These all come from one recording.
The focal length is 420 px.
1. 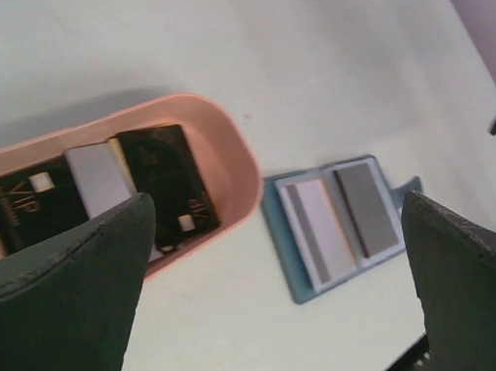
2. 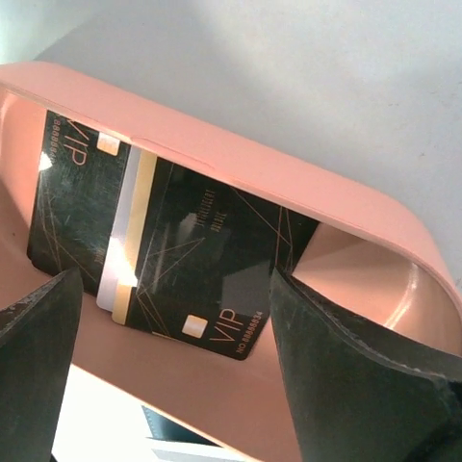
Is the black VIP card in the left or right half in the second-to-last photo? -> left
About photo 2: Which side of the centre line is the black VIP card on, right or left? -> left
